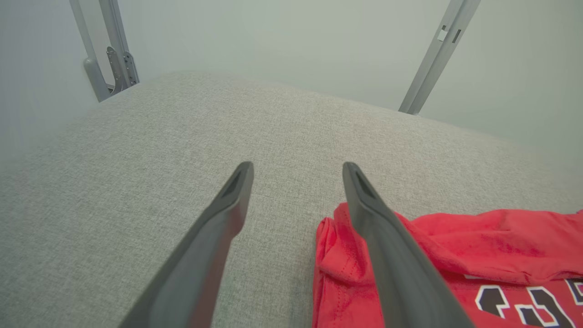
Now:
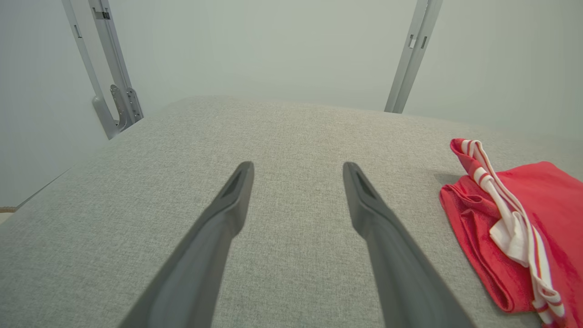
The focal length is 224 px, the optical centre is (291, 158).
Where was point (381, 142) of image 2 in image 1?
[395, 154]
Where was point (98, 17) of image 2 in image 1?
out of view
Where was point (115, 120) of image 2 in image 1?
[109, 85]
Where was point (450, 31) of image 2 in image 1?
[490, 27]
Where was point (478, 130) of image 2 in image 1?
[509, 149]
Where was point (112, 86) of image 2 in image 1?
[108, 49]
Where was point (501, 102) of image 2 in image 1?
[530, 115]
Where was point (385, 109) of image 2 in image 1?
[401, 106]
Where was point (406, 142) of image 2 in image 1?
[425, 157]
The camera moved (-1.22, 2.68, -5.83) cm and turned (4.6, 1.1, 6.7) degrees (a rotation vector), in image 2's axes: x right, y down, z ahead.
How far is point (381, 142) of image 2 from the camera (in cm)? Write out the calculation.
Same point in image 1: (395, 154)
Lens distortion: small
With the camera's turn undone = (395, 154) rotated by (-4.6, -1.1, -6.7) degrees = (390, 160)
Disparity in y = 160 - 142 = 18 px
Pixels from centre = 160 - 158 = 2 px
Depth = (focal length * move down - pixels from centre * move ahead) / disparity = (224 * 2.68 - 2 * (-5.83)) / 18 = (600.32 - (-11.66)) / 18 = 611.98 / 18 = 34.0 cm
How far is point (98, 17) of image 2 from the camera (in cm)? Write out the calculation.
Same point in image 1: out of view, so can't triangulate
Depth by eye ~ 64.2 cm
